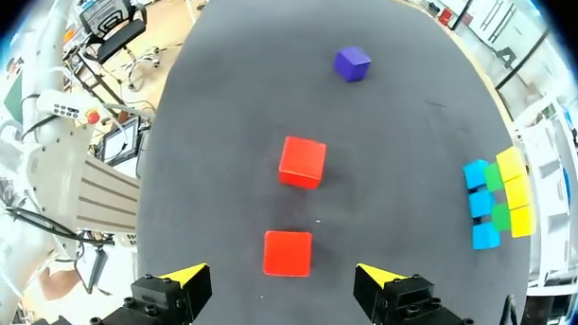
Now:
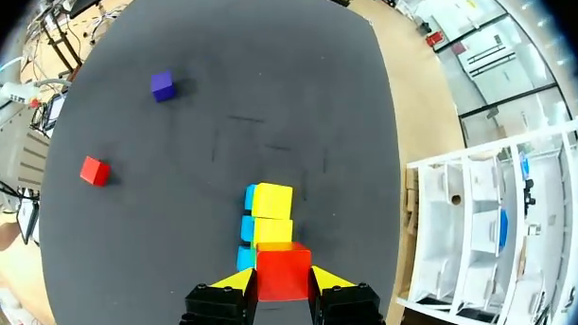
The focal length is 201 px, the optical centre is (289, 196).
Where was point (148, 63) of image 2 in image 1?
[301, 45]
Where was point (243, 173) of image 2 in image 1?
[458, 155]
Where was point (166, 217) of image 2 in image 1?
[418, 212]
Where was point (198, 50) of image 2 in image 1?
[350, 38]
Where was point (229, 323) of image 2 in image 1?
on the gripper
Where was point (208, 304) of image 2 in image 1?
on the gripper
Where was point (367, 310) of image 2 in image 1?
on the gripper
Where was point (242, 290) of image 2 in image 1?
on the gripper
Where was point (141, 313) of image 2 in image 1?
out of view
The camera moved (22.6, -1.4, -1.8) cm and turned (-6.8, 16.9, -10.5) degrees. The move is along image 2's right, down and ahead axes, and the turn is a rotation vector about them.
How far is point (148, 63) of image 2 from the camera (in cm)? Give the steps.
Same point in image 1: (301, 45)
Lens distortion: too large to triangulate
Estimated depth ~ 21.0 cm
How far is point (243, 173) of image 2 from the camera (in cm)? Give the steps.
Same point in image 1: (458, 155)
Lens distortion: too large to triangulate
Estimated depth ~ 25.7 cm
